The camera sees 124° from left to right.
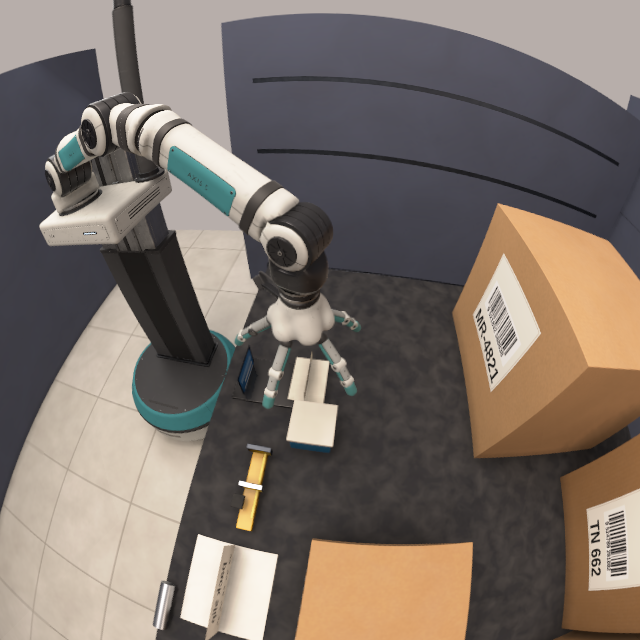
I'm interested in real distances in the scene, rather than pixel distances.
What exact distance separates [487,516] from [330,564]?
0.445 m

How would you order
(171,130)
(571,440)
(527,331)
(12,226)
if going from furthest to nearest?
(12,226), (571,440), (527,331), (171,130)

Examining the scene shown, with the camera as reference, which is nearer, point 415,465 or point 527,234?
point 527,234

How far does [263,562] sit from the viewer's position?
1.517 feet

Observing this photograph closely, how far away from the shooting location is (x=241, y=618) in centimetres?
36.8

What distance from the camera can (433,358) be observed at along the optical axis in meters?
0.822

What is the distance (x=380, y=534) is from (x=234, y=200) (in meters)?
0.670

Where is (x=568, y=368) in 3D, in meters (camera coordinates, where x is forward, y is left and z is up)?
(0.351, -0.395, -0.077)

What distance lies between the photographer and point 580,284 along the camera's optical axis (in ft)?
1.405

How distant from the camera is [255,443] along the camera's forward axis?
650 millimetres

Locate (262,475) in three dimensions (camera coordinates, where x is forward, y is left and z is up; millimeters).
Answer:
(585, 127, -343)

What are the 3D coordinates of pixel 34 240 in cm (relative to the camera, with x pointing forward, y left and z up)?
(118.2, 176.9, 49.2)

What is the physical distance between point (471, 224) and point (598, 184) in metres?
0.941

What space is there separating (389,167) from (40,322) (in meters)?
2.329

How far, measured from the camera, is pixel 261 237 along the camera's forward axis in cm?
33.8

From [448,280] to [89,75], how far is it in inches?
118.05

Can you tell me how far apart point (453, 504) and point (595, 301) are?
53.4cm

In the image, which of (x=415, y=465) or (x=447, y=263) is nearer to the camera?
(x=415, y=465)

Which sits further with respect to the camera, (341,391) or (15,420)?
(15,420)

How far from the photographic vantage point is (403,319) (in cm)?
92.1

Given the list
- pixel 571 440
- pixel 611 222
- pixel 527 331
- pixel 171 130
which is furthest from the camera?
pixel 611 222

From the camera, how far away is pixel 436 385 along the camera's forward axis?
2.499ft

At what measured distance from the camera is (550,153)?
1.084 m
